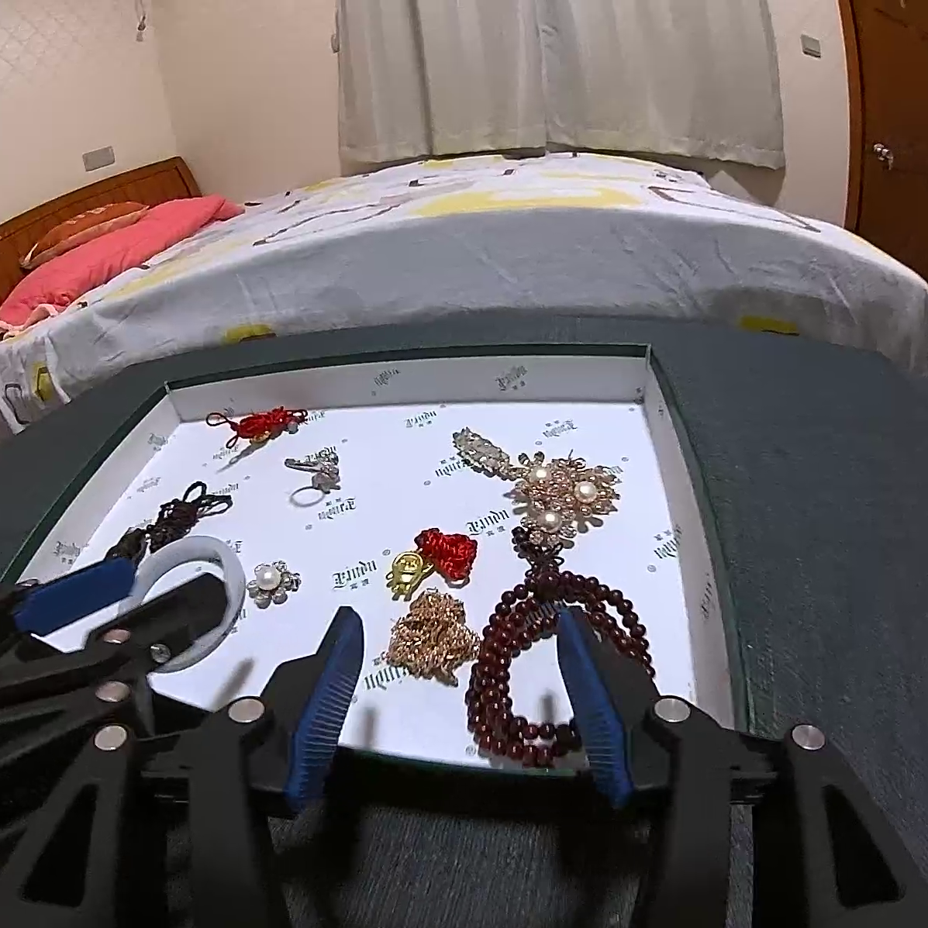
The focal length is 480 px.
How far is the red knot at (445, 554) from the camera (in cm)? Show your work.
True span ≈ 2.4 cm
Endpoints: (417, 545), (473, 564)
Apparent span = √((473 - 417)² + (564 - 545)²) = 59 px
Depth = focal length · true span / apparent span = 480 · 2.4 / 59 = 19.5 cm
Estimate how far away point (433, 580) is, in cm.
18.5
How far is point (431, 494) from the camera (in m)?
0.223
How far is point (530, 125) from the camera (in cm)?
129.7
